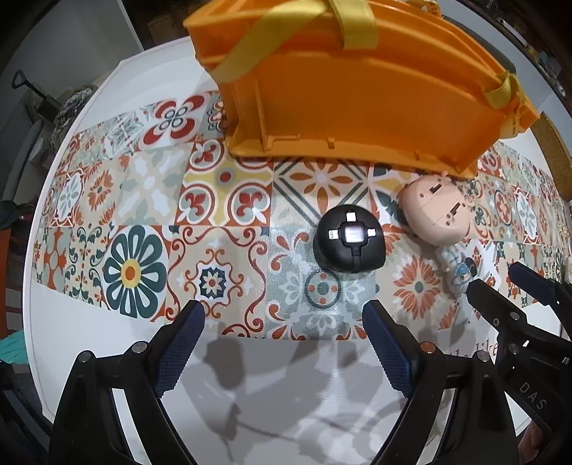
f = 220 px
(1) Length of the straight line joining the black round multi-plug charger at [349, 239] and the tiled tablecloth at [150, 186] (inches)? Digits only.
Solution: 8.1
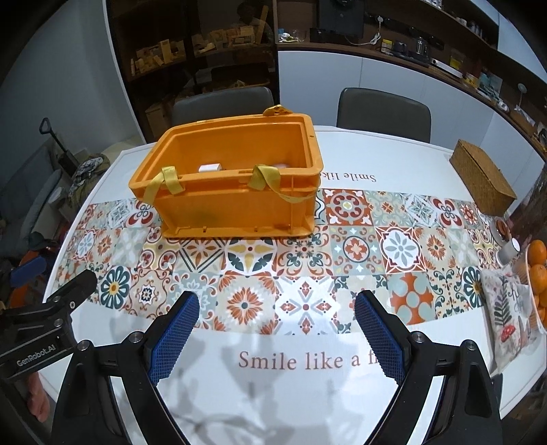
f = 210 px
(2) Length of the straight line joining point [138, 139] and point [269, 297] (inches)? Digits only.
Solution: 62.8
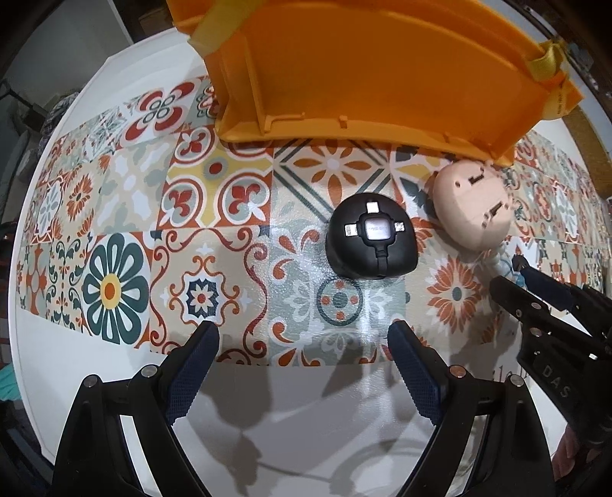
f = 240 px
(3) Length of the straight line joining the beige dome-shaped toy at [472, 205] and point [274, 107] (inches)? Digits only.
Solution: 6.1
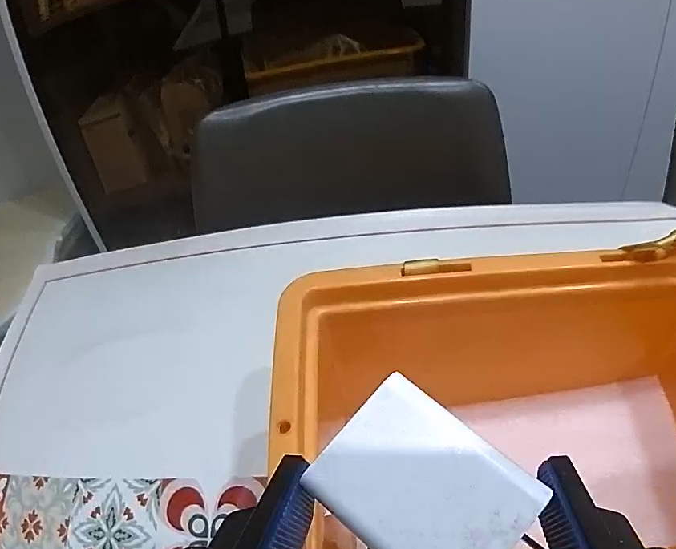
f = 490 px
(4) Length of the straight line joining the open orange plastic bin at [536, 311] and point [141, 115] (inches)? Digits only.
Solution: 40.1
